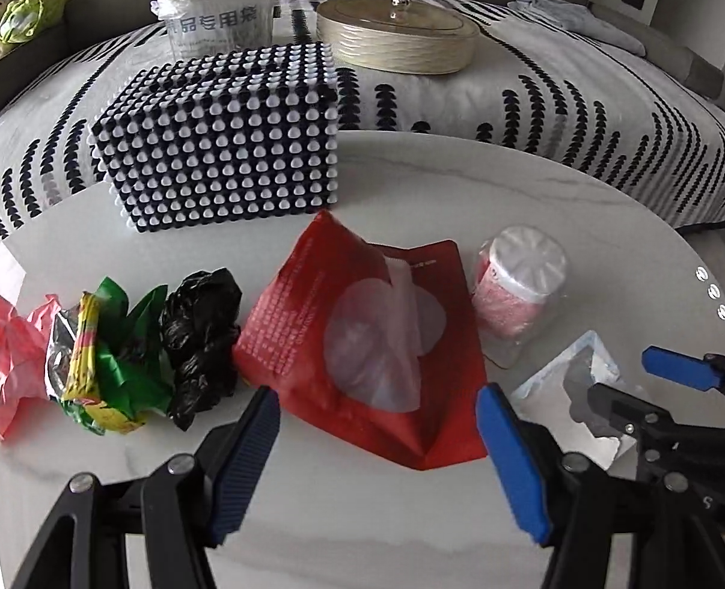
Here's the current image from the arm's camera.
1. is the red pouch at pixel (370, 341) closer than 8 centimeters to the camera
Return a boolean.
False
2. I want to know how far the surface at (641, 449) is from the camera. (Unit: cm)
About 11.2 centimeters.
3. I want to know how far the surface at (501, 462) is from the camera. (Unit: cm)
About 9.0 centimeters.
